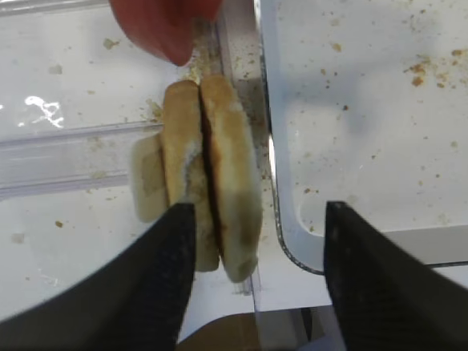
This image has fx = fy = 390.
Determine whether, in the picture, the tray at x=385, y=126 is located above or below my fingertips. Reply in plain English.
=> The tray at x=385, y=126 appears above the fingertips in the picture.
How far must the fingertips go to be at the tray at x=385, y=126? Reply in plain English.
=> The fingertips are 5.0 in from the tray at x=385, y=126.
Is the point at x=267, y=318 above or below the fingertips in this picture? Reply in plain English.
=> In the picture, the point at x=267, y=318 is below the fingertips.
